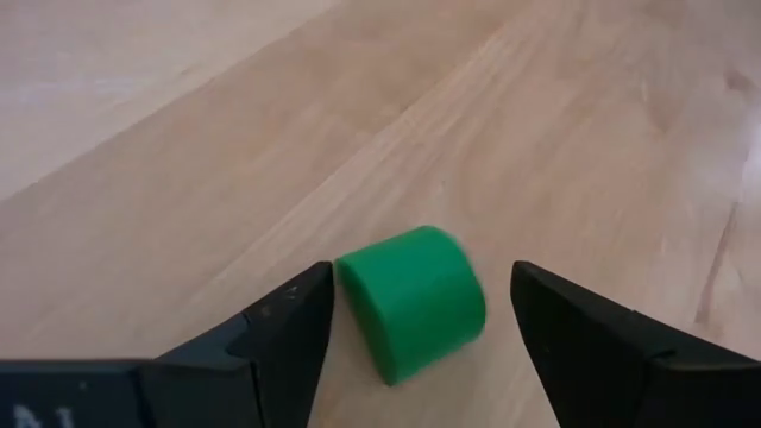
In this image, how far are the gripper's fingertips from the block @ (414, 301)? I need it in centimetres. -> 1.4 centimetres
